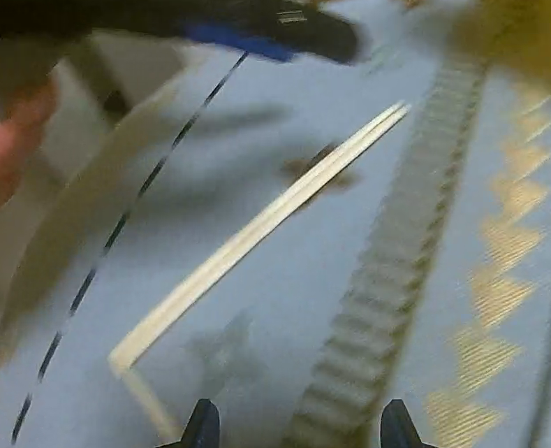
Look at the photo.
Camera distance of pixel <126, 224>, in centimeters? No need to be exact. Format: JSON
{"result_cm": 25}
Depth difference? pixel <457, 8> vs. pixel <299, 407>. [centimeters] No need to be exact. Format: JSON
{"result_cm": 13}
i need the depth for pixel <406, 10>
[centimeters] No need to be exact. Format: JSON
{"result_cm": 30}
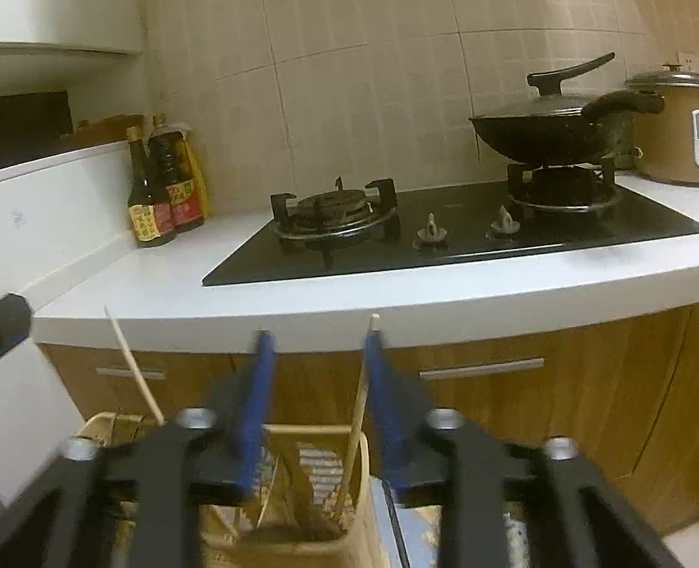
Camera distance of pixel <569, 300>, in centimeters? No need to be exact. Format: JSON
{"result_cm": 35}
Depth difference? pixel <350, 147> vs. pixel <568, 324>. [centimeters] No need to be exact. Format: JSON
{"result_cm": 52}
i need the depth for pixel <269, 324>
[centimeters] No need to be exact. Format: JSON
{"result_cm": 41}
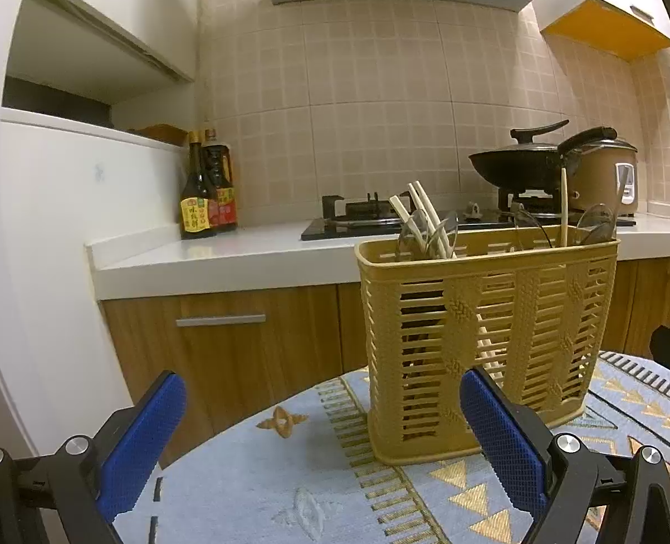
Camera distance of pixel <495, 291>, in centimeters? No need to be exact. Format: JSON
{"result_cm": 18}
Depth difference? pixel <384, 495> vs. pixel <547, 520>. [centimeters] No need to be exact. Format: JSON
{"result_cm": 14}
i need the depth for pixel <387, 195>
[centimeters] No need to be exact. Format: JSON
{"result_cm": 101}
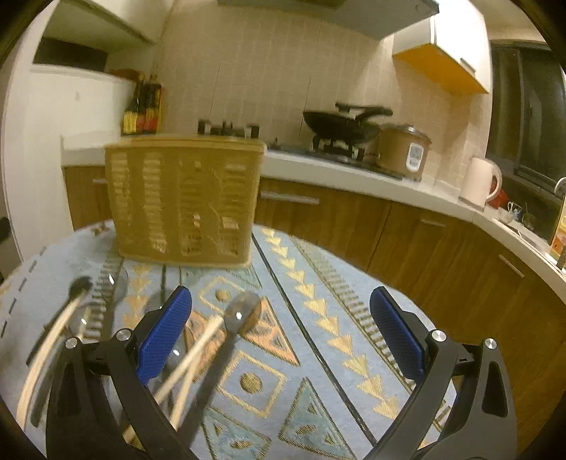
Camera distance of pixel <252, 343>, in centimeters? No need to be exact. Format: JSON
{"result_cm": 17}
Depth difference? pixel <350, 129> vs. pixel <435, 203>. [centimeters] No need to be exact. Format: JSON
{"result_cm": 9}
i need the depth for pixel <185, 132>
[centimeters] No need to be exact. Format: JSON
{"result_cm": 91}
